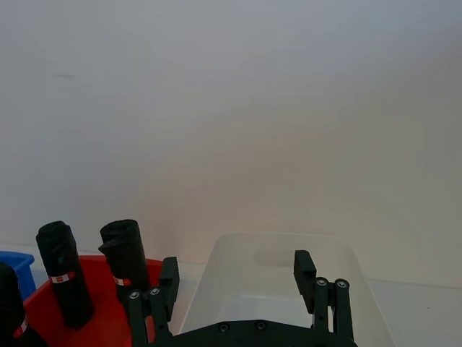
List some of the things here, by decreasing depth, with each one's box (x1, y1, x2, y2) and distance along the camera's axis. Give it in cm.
- blue plastic bin: [0, 251, 36, 300]; 46.4 cm
- white plastic bin: [181, 233, 395, 347]; 45.2 cm
- red plastic bin: [25, 256, 162, 347]; 41.6 cm
- black plastic bag roll: [36, 221, 94, 328]; 36.7 cm
- black plastic bag roll: [99, 220, 149, 314]; 35.3 cm

